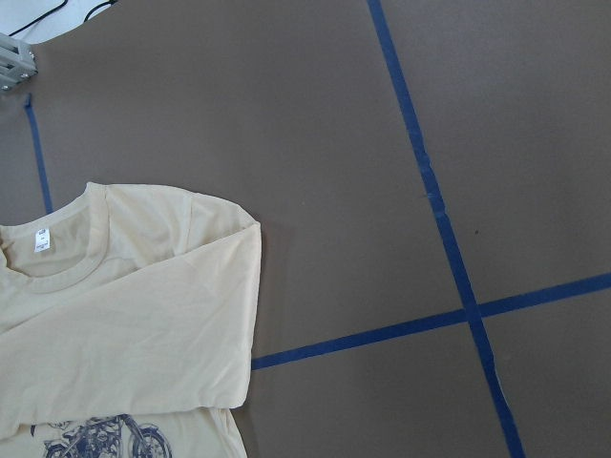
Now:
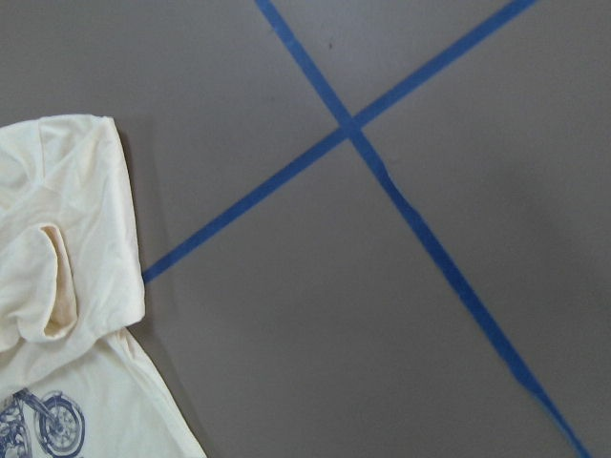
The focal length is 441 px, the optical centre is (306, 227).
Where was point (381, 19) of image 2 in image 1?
[531, 228]
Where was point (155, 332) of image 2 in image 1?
[249, 414]
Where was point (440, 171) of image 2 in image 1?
[544, 385]
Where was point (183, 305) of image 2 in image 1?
[280, 402]
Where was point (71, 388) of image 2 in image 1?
[166, 429]
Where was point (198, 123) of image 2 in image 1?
[333, 252]
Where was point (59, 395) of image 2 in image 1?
[155, 429]
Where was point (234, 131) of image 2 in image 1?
[364, 273]
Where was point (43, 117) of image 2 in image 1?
[197, 193]
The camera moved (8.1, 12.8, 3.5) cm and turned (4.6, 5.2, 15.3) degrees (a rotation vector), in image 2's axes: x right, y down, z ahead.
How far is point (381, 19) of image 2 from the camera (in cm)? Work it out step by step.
Same point in image 1: (531, 228)
Lens distortion: small
With the camera's turn undone = (531, 228) rotated by (-4.6, -5.2, -15.3) degrees = (480, 210)
Shift in y = 210 - 19 = 191 px
Pixels from centre = 210 - 227 = -17 px
Depth = (focal length · move down - pixels from centre · move ahead) / shift = (441 · 12.8 - (-17) · 3.5) / 191 = (5644.8 - (-59.5)) / 191 = 5704.3 / 191 = 29.9 cm
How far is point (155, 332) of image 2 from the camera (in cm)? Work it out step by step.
Same point in image 1: (249, 414)
Lens distortion: small
With the camera's turn undone = (249, 414) rotated by (-4.6, -5.2, -15.3) degrees = (264, 474)
Shift in y = 474 - 332 = 142 px
Pixels from centre = 474 - 227 = 247 px
Depth = (focal length · move down - pixels from centre · move ahead) / shift = (441 · 12.8 - 247 · 3.5) / 142 = (5644.8 - 864.5) / 142 = 4780.3 / 142 = 33.7 cm
